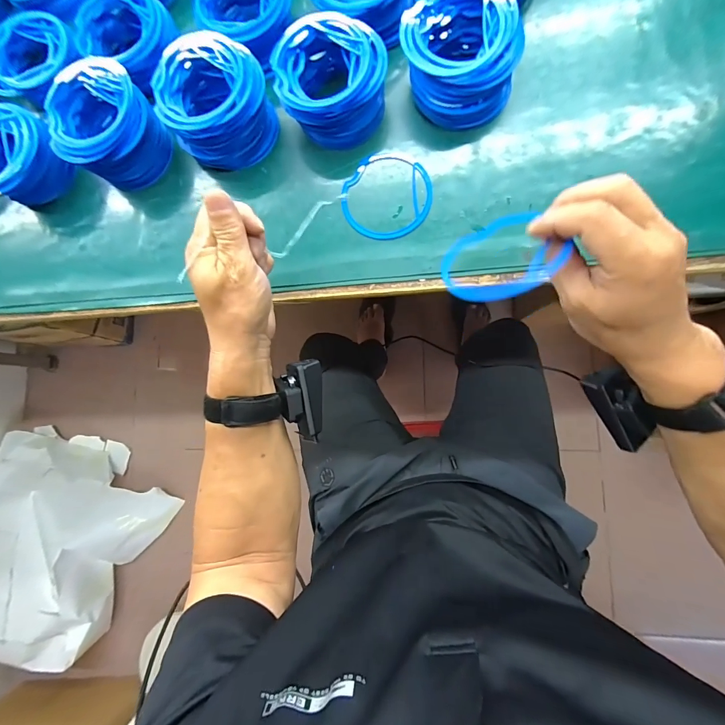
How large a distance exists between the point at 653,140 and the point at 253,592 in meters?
0.54

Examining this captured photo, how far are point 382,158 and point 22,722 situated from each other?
177.9 centimetres

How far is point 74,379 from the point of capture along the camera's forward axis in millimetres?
1281

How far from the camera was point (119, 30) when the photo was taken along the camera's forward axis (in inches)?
16.58

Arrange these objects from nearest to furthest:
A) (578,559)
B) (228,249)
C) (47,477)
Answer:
(228,249)
(578,559)
(47,477)

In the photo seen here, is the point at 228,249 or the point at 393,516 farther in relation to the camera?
the point at 393,516

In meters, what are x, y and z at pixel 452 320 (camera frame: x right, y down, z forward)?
(0.278, -0.128, 1.084)

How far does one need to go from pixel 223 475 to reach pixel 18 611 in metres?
1.25

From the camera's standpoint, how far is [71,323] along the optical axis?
101.2 centimetres

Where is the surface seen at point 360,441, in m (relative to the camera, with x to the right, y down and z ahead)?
(-0.003, 0.122, 0.544)

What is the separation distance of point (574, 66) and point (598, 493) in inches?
42.32

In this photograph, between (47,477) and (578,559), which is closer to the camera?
(578,559)

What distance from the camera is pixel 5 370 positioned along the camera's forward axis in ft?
3.94

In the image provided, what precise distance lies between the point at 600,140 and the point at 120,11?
560 mm

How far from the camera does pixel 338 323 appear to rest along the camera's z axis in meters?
1.02

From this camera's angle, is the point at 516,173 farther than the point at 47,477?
No

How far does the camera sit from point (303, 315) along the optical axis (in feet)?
3.14

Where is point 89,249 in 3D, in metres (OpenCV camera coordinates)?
(-0.320, -0.133, 0.412)

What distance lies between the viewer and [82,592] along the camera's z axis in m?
1.02

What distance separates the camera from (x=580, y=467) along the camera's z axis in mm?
1082

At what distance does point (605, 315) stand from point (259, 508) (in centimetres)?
30.9

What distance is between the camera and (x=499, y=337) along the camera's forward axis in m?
0.70

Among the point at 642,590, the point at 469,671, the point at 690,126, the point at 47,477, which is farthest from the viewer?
the point at 47,477
